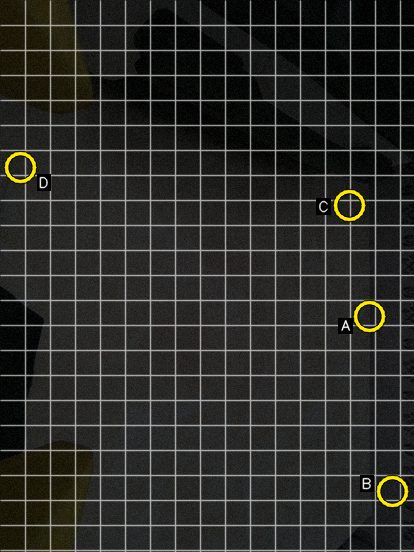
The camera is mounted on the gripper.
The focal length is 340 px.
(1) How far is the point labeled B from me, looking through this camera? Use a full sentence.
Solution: The depth of the point labeled B is 0.391 metres.
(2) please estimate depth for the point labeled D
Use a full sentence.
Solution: The estimated depth of the point labeled D from the camera is 0.156 metres.
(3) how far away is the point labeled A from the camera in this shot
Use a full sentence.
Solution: The distance between the lens and the point labeled A is 0.409 metres.
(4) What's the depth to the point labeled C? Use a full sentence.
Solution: From where the picture was taken, the point labeled C is about 0.382 metres away.
